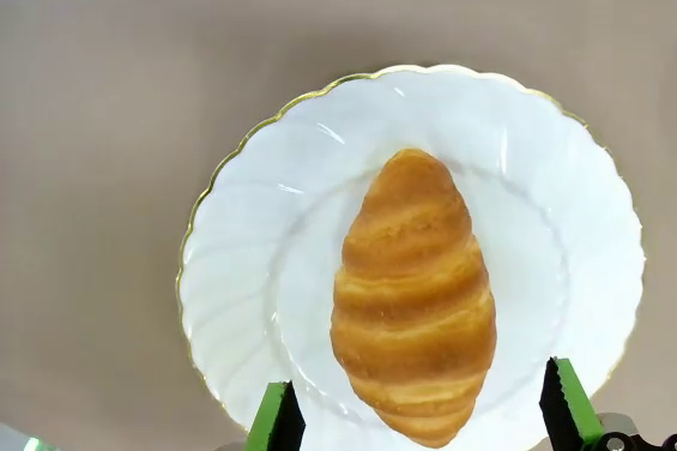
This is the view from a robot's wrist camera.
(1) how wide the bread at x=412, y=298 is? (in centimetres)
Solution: Roughly 6.5 centimetres
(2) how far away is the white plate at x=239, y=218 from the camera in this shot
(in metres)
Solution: Roughly 0.171 metres
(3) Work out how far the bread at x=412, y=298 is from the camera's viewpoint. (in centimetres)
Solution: Roughly 15.8 centimetres
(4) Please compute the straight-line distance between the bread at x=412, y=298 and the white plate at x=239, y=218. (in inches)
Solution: Roughly 3.0 inches
